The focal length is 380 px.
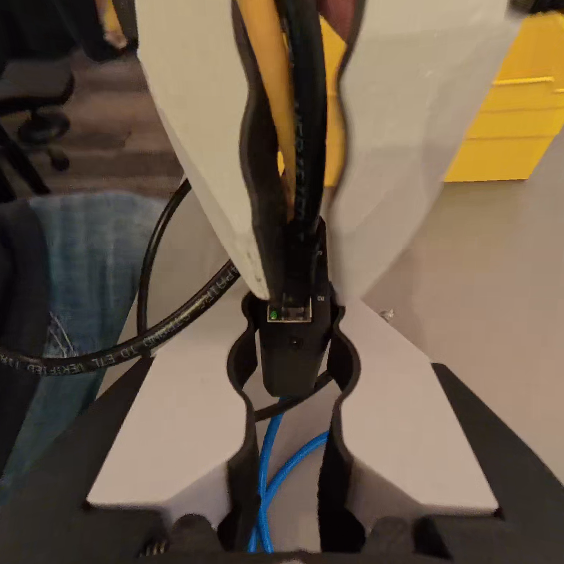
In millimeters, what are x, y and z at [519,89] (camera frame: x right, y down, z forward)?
(188, -148, 317)

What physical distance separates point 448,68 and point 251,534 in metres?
0.247

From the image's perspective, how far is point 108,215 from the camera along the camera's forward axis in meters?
0.426

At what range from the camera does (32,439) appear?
0.290 m

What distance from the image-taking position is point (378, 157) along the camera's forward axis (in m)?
0.069

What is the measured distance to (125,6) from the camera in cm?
7.9

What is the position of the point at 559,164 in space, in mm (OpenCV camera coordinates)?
(285, -116, 401)

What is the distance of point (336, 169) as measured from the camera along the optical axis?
38.7 centimetres

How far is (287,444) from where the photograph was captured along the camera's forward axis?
0.835 ft

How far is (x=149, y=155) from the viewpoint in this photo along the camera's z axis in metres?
1.766

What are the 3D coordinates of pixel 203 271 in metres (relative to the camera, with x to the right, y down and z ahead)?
(-0.073, -0.007, 0.366)

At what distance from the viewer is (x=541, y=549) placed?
0.172 ft

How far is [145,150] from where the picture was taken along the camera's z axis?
1792 millimetres
